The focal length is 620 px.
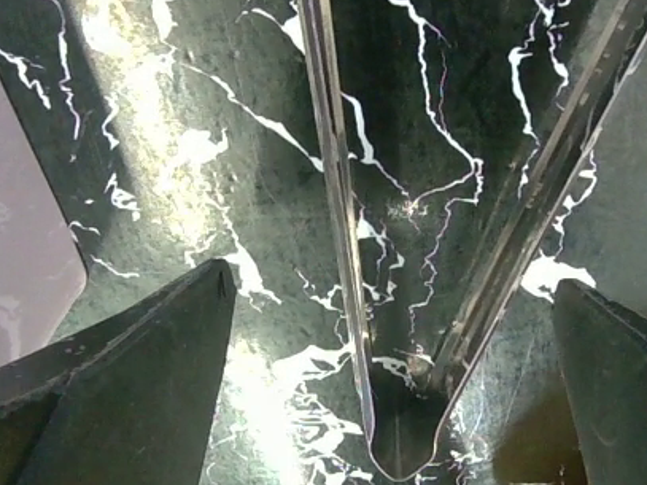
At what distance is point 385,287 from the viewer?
0.179 meters

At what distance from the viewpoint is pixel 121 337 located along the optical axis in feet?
0.339

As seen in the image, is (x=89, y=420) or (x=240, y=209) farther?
(x=240, y=209)

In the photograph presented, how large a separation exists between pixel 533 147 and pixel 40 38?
119mm

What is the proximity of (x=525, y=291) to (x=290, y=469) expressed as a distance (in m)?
0.112

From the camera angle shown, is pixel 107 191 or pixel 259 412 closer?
pixel 107 191

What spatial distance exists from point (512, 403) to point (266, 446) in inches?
3.41

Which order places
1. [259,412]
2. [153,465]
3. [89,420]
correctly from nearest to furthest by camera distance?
[89,420]
[153,465]
[259,412]

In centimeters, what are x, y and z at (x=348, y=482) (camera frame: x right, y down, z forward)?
(1.0, 8.8, 23.3)

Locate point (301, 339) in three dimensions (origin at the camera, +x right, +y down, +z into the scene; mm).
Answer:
(-6, 29, 194)

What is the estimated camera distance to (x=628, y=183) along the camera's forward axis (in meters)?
0.152

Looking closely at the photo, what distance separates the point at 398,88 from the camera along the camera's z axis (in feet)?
0.474

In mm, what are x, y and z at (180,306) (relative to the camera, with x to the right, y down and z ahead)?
(-26, 12, 120)

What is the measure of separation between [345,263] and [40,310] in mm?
79

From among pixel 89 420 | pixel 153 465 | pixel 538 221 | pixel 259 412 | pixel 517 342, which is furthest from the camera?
pixel 259 412

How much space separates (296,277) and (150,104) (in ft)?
0.200

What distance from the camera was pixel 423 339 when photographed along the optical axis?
190 mm

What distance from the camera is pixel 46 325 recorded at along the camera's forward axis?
168 millimetres

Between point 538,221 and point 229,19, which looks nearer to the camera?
point 229,19

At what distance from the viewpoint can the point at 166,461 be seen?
11.3cm

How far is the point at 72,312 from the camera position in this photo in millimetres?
195

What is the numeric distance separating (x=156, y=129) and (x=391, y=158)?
0.058 metres

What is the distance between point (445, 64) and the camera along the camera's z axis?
14.0 centimetres
